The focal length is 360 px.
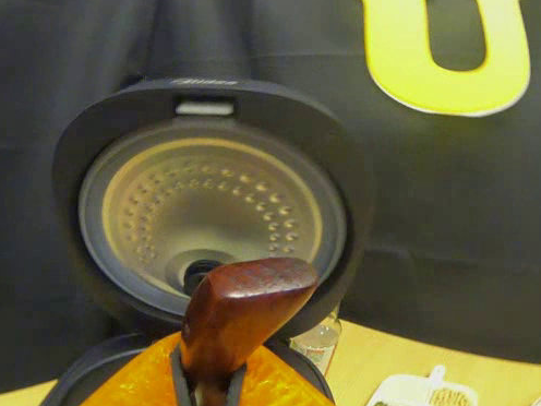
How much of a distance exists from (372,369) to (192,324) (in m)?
0.51

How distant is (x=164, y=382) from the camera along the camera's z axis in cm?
9.6

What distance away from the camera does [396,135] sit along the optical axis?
2.008ft

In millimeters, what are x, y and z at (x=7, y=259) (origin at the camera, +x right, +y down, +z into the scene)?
(-620, 165, 657)

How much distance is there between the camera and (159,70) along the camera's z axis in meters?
0.90

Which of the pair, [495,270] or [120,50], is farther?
[120,50]

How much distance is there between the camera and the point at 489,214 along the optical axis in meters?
0.54

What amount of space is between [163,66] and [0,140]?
50.6 cm

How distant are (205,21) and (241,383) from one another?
93.9 cm

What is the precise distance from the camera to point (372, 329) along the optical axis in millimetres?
617

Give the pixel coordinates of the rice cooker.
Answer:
[207, 190]

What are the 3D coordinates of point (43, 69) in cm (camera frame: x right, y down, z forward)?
(-53.9, -36.9, 66.0)

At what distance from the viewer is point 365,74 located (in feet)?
2.03

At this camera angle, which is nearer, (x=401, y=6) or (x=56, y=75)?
(x=401, y=6)

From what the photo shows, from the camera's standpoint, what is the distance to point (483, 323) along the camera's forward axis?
21.88 inches

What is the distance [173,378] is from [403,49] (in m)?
0.68

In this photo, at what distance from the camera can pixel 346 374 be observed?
18.84 inches

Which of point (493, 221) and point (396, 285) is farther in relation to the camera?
point (396, 285)
